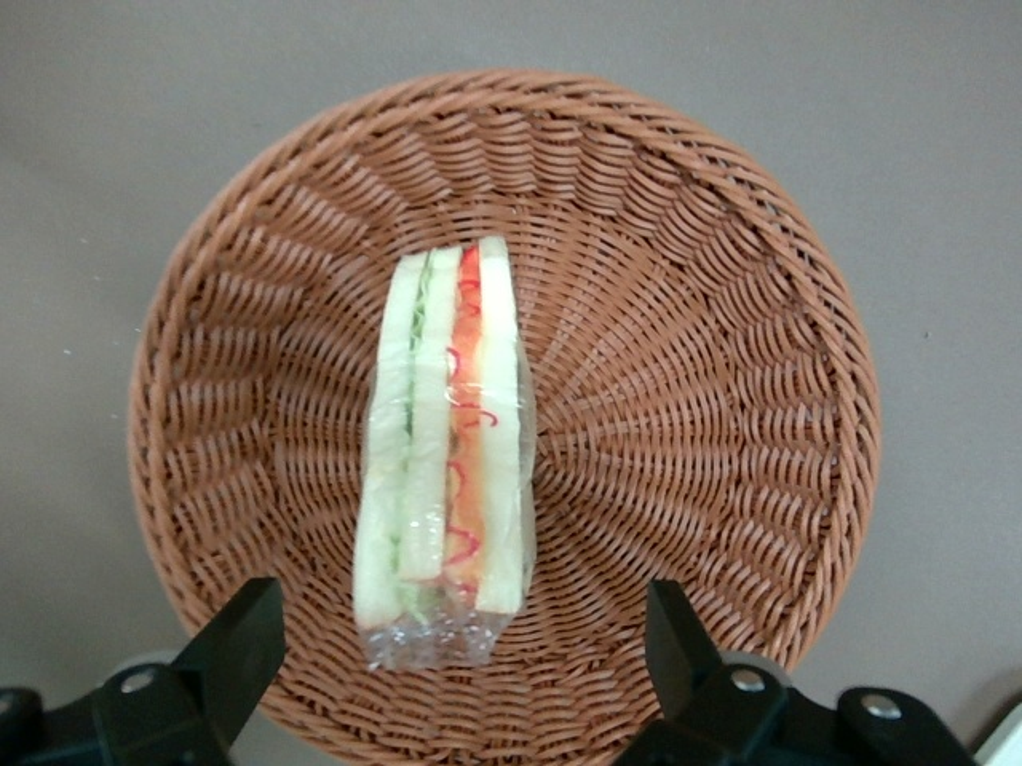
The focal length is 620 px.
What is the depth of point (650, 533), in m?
0.285
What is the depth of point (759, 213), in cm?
22.3
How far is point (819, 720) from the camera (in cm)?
10.1
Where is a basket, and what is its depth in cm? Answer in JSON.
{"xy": [708, 450], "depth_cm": 28.0}
